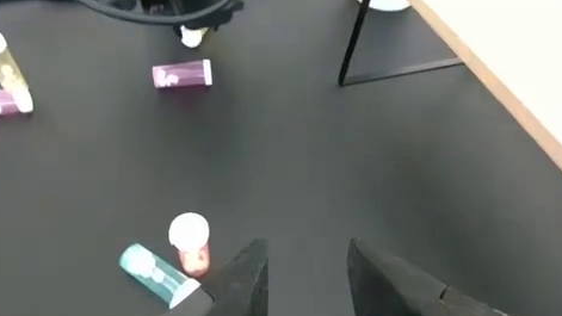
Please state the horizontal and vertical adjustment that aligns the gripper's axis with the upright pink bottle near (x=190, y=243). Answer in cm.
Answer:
left by 7 cm and down by 8 cm
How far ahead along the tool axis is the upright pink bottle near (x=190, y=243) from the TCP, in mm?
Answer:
142 mm
